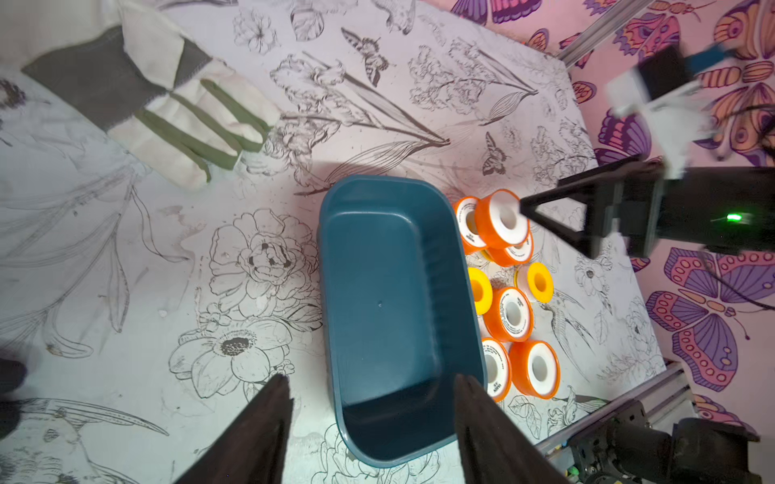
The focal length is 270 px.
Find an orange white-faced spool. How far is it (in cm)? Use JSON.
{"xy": [501, 224], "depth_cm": 33.9}
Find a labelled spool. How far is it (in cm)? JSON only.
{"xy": [464, 207], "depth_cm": 35.6}
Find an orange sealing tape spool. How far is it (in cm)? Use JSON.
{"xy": [534, 360], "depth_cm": 39.1}
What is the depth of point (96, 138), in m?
0.249
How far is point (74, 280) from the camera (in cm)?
22.0
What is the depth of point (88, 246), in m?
0.228
